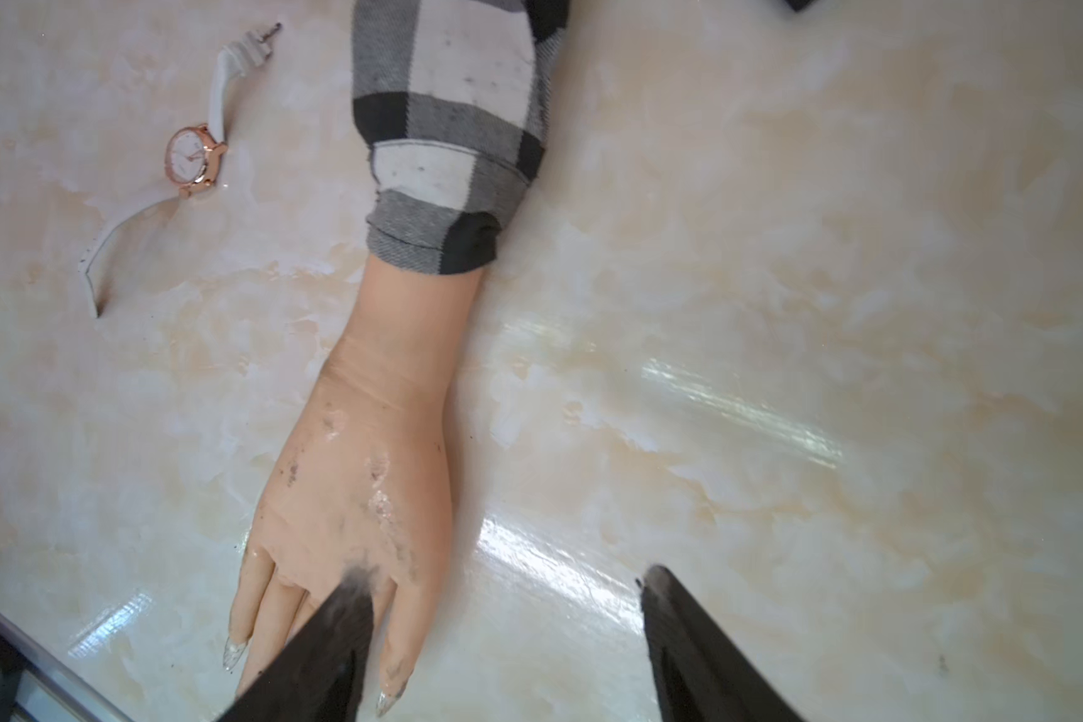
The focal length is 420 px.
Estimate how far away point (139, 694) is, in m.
0.24
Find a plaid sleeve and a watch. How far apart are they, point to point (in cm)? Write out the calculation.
Plaid sleeve: pixel (456, 53), depth ≈ 13.9 cm
Watch: pixel (196, 148), depth ≈ 22.6 cm
Difference across the image ≈ 14.8 cm
Depth difference = 22.6 − 13.9 = 8.7 cm
Straight-line distance = √(difference across the image² + depth difference²) = √(14.8² + 8.7²) = 17.2 cm
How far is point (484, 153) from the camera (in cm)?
13.9
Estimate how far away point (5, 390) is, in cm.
26.4
